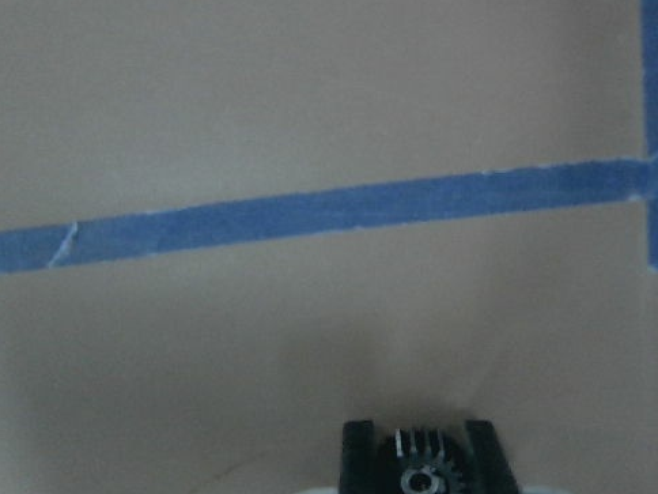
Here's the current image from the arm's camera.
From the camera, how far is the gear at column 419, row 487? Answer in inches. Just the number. 5.5
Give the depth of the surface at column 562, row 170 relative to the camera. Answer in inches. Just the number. 5.5
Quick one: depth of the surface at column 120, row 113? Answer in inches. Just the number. 5.7
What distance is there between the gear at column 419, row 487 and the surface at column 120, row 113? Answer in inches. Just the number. 4.2
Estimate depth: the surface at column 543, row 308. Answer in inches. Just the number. 5.8
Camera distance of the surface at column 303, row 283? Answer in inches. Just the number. 5.9
